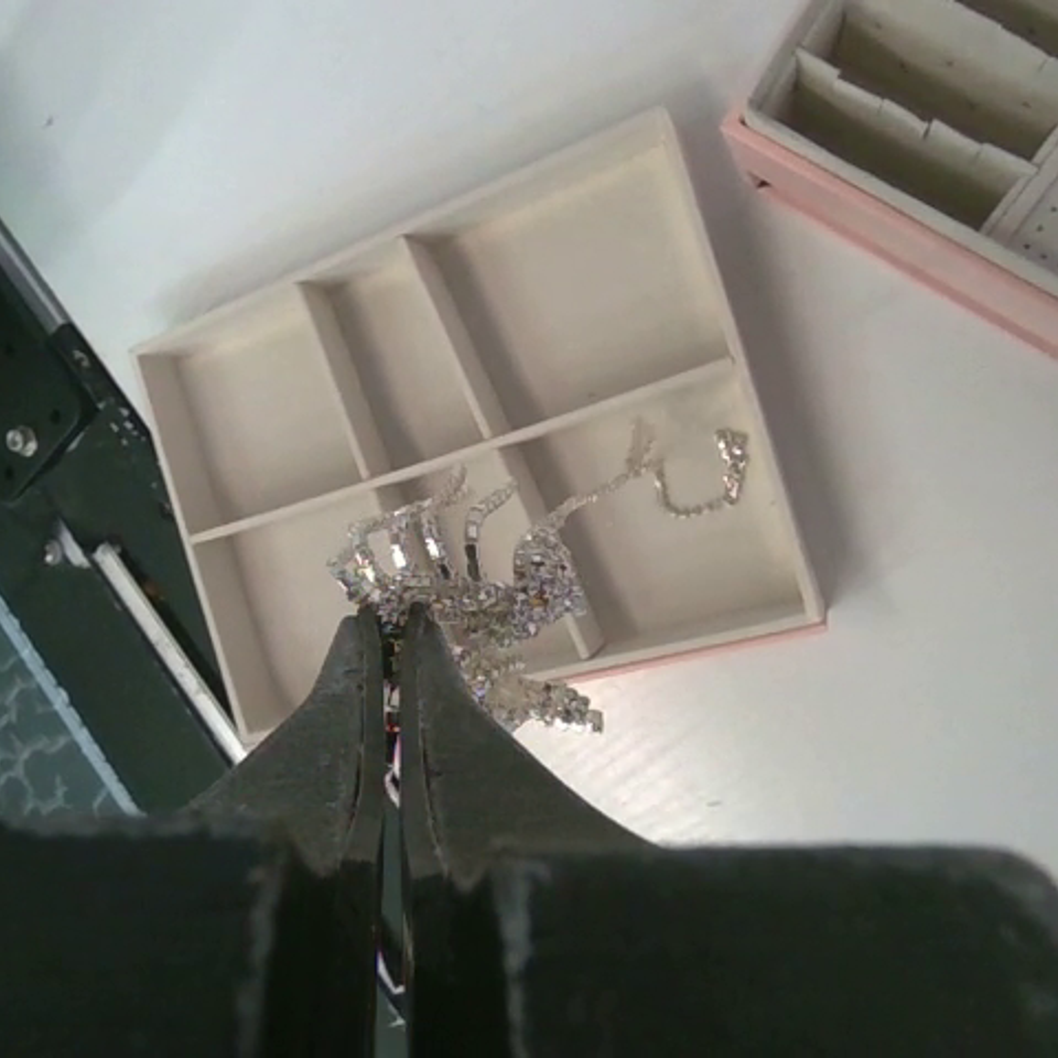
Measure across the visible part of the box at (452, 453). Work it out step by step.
Physical span ≈ 21.8 cm
Opposite edges: (184, 534), (745, 365)
Span in pixels = sqrt((745 - 184)^2 + (534 - 365)^2) = 586 px
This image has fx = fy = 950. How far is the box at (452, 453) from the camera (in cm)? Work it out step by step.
Depth = focal length * physical span / span in pixels = 950 * 21.8 / 586 = 35.3 cm
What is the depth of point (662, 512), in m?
0.325
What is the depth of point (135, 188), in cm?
40.2
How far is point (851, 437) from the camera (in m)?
0.301
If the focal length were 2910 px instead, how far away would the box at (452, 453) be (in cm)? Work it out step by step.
Depth = focal length * physical span / span in pixels = 2910 * 21.8 / 586 = 108.3 cm
